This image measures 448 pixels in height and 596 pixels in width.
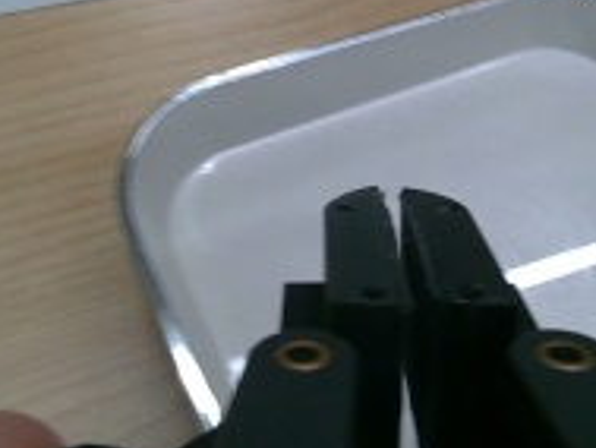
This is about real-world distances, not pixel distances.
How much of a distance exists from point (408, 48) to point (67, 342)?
11.2cm

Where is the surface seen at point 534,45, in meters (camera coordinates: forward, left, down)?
(0.202, -0.072, -0.054)

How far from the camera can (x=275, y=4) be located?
0.710 ft

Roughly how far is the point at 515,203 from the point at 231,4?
0.107 metres

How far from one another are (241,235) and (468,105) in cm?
7.6

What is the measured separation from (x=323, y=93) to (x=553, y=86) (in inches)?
2.83

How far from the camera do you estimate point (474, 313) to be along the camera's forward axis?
66 mm

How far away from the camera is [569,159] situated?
187 mm

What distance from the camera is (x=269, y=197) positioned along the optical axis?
0.174 metres

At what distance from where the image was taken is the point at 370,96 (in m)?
0.188

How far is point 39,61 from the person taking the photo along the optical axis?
196mm

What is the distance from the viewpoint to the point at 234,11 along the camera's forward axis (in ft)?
0.699

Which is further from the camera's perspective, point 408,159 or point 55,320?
point 408,159

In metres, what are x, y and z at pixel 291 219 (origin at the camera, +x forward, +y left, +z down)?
(0.172, 0.001, -0.001)

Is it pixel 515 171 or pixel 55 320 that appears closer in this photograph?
pixel 55 320

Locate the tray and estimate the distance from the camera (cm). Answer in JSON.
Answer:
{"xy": [184, 168], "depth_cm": 17.2}

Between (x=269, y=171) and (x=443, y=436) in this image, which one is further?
(x=269, y=171)

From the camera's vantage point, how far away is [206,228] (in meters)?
0.169
